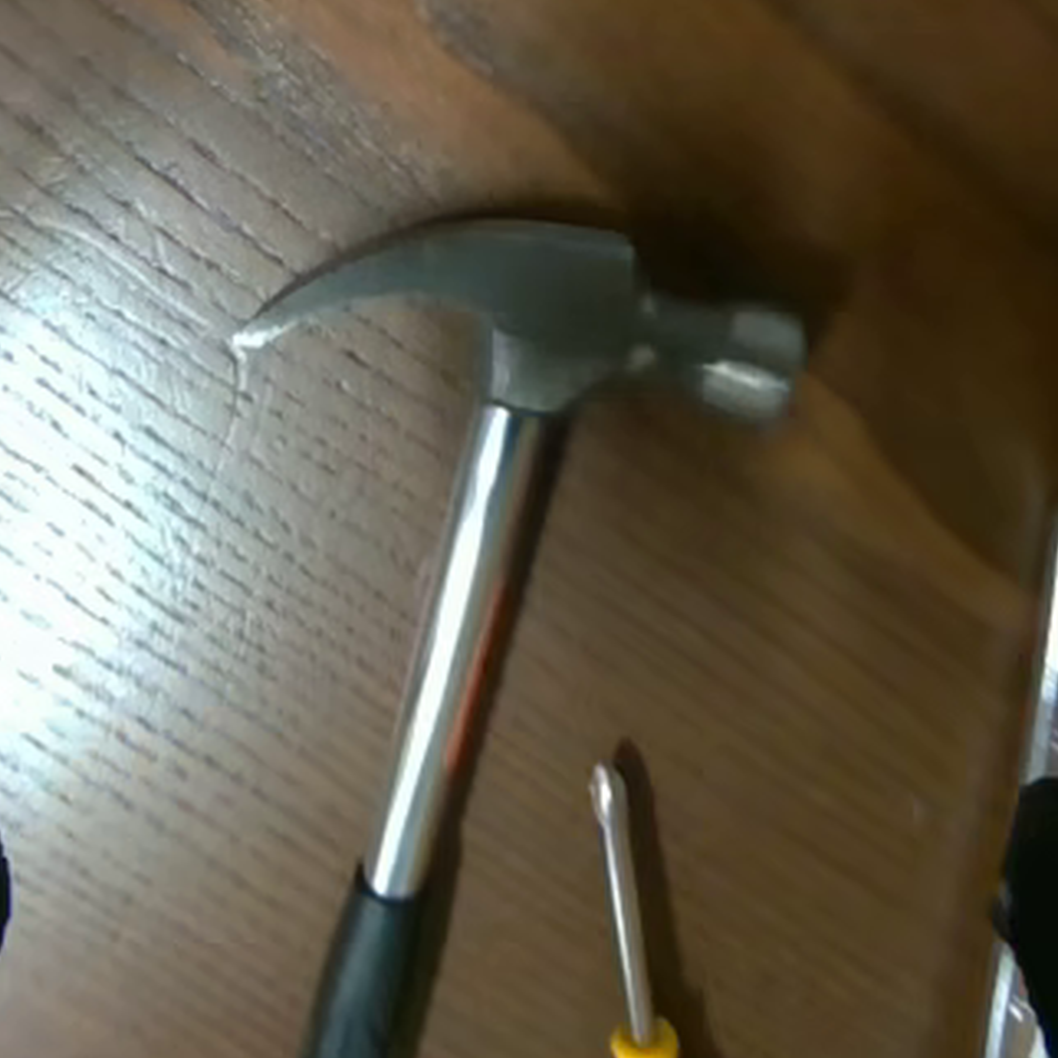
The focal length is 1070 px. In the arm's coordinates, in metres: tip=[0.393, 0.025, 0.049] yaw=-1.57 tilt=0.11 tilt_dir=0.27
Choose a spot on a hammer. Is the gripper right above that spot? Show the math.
Hammer: pixel (547, 284)
Where the gripper would land: (497, 588)
Gap right in the picture ≈ 0.005 m
Gap up in the picture ≈ 0.045 m
Picture right, in the arm's axes = (cos(yaw), sin(yaw)) = (cos(-1.57), sin(-1.57)) = (0.001, -1.000)
Picture up, in the arm's axes = (-sin(yaw), cos(yaw)) = (1.000, 0.001)
Move = gap right × picture right + gap up × picture up = 0.005 × (0.001, -1.000) + 0.045 × (1.000, 0.001) = (0.045, -0.005) m
New position = tip + move = (0.393, 0.025) + (0.045, -0.005) = (0.438, 0.020) m
Distance to move = √(0.045² + (-0.005)²) = 0.045 m
Lined up (within 0.02 m)? 0.045 ≥ 0.02, so no
